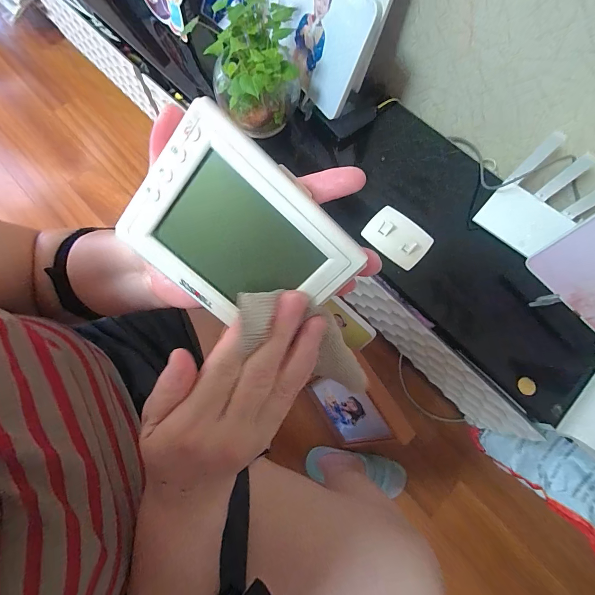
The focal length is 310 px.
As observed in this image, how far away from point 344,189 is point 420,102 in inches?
28.93

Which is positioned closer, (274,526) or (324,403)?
(274,526)

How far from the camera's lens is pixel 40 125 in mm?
1214

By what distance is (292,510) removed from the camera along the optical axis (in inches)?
17.39

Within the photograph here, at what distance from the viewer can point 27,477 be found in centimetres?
18.5

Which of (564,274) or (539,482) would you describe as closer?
(564,274)

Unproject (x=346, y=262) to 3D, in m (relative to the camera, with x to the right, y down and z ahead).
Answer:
(0.026, -0.018, 0.161)

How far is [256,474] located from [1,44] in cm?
201.8

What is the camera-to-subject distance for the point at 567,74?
20.33 inches

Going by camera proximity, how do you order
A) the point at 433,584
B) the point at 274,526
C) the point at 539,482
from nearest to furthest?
the point at 433,584 < the point at 274,526 < the point at 539,482

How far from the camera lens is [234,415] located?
17.1 cm

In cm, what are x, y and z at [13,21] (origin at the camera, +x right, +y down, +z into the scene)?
(-111.1, -108.3, 119.9)

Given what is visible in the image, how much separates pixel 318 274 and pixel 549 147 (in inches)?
23.88

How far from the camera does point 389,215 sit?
618 millimetres

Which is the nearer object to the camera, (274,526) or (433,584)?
(433,584)

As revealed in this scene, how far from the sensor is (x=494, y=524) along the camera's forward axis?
0.847m

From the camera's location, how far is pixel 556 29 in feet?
1.595

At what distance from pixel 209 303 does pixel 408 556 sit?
392 millimetres

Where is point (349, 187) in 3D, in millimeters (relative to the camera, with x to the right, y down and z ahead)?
(29, -60, 167)

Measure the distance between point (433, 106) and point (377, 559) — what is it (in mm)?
861

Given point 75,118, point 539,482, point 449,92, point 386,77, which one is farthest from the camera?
point 75,118

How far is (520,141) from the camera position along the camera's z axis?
0.633m

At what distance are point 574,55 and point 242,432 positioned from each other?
739 mm
